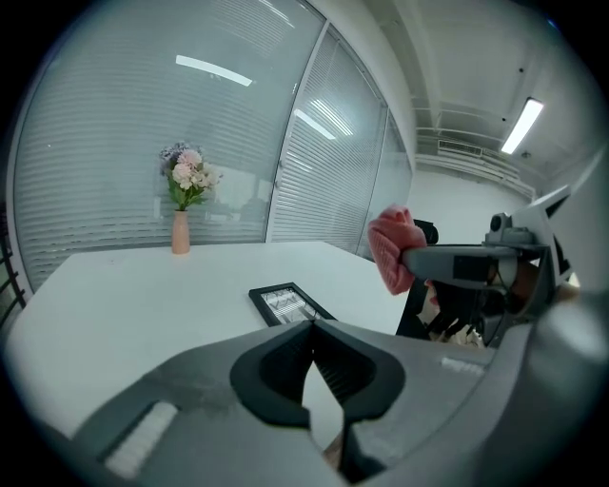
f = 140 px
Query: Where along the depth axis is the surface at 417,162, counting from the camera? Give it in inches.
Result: The depth is 97.6 inches.
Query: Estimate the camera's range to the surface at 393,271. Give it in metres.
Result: Looks like 0.128 metres.
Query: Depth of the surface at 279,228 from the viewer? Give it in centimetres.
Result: Close to 71.0 centimetres.
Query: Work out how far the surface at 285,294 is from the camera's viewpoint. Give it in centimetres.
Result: I'd say 30.2 centimetres.
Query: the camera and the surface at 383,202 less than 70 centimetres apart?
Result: no
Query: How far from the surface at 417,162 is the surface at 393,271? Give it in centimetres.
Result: roughly 383.9 centimetres
